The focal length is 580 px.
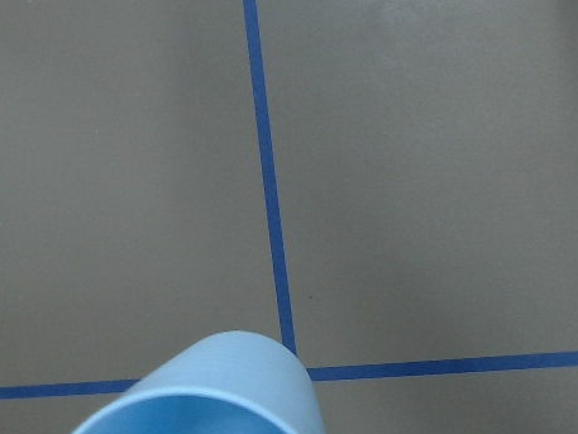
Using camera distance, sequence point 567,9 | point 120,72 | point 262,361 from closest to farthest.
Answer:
point 262,361 < point 567,9 < point 120,72

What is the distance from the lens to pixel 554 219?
39.8 cm

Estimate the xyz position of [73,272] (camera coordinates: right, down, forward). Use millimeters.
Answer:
(-173, 45, 470)

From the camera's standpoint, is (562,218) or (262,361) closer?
(262,361)

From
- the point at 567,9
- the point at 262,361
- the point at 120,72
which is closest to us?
the point at 262,361

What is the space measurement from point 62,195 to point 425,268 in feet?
0.951

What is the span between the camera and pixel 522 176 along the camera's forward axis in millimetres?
401

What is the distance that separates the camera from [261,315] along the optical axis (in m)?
0.441

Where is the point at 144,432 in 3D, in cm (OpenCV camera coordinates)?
(-5.0, 7.4, 20.3)

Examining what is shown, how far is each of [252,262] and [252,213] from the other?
0.122ft

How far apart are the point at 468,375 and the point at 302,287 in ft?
0.429

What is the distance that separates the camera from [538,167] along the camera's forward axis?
39.9cm

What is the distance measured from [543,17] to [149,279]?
34.3 cm

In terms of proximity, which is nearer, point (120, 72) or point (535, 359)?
point (535, 359)

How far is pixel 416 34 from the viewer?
0.411 metres

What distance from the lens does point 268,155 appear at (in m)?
0.435

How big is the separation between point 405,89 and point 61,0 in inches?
11.18

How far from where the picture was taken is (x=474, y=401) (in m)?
0.414

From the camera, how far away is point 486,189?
40.6cm

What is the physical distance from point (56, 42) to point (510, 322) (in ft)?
1.334

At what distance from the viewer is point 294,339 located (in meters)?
0.437

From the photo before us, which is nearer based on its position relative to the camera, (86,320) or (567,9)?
(567,9)

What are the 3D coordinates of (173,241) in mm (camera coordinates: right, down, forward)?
(-89, 19, 452)
